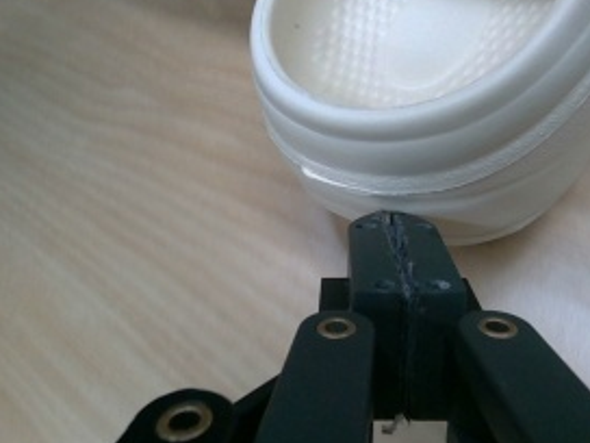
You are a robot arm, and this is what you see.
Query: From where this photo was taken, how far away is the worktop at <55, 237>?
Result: about 199 millimeters
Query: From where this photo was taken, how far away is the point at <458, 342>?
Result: about 69 millimeters
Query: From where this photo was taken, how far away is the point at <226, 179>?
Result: about 179 millimeters
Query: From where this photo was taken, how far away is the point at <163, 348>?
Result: about 160 millimeters
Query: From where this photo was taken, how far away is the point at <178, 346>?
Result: about 158 millimeters
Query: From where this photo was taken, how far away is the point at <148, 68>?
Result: about 222 millimeters
